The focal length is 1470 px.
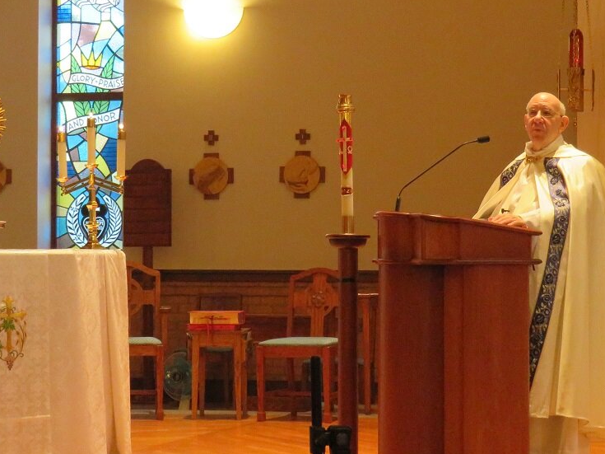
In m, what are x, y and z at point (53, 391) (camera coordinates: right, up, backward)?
(-0.96, -0.64, -5.73)

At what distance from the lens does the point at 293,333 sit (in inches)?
366

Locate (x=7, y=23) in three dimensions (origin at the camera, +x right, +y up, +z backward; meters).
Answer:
(-2.09, 1.44, -10.35)

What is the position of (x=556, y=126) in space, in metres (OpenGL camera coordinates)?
(0.97, 0.38, -5.62)

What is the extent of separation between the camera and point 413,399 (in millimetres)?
5065

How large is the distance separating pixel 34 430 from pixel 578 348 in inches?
82.4

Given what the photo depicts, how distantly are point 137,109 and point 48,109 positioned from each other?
739mm

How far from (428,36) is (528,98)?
2.51 feet

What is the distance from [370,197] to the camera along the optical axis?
963 centimetres

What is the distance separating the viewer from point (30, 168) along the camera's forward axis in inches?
404

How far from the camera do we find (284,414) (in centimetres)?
883

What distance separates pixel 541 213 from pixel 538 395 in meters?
0.67

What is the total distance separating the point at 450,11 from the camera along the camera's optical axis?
9.51 m

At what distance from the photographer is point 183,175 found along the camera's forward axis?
9973 mm

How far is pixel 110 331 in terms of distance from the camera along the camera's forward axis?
6005mm

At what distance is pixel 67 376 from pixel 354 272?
1.27 metres

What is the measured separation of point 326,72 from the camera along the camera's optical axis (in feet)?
31.9

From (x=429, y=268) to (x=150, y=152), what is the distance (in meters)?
5.21

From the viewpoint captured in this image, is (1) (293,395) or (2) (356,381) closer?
(2) (356,381)

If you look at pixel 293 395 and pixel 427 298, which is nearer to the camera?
pixel 427 298

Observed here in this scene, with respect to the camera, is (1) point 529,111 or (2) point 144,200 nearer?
(1) point 529,111
